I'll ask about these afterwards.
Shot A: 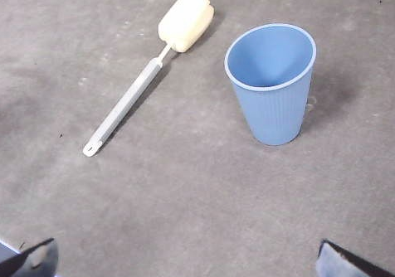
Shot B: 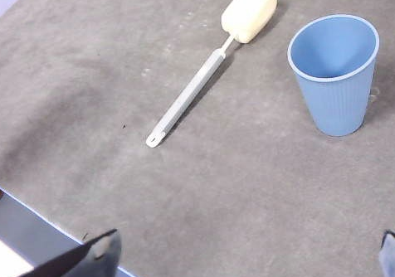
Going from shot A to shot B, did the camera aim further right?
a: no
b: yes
a: no

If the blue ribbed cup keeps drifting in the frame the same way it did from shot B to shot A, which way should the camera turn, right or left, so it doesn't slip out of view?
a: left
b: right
a: left

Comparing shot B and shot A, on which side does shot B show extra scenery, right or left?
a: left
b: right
a: left

